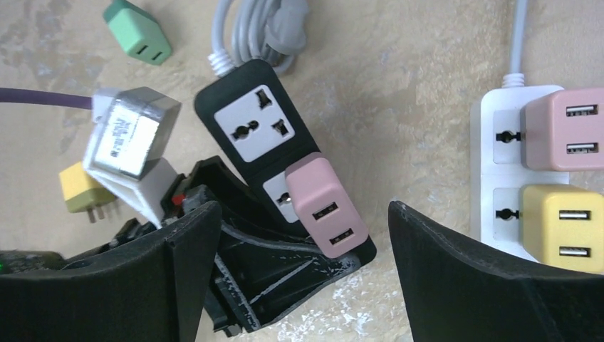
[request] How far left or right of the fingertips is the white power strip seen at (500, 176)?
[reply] right by 12.4 centimeters
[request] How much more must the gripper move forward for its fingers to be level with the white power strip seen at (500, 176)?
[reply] about 4.0 centimeters
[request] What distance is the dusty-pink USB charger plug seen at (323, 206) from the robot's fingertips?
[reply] about 1.0 centimeters
